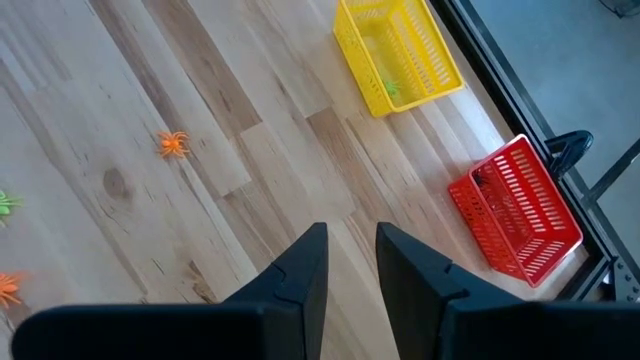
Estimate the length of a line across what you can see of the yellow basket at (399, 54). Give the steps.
Real size ≈ 11.8 cm
Edge pixels: (349, 68), (437, 27)
Apparent size = sqrt((437 - 349)^2 + (68 - 27)^2) = 97 px
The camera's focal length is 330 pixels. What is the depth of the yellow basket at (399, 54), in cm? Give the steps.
Depth = focal length * real size / apparent size = 330 * 11.8 / 97 = 40.1 cm
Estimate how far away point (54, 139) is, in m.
0.286
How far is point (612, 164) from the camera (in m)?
1.917
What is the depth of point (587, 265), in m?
0.454
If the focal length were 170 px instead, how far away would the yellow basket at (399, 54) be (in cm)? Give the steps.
Depth = focal length * real size / apparent size = 170 * 11.8 / 97 = 20.7 cm
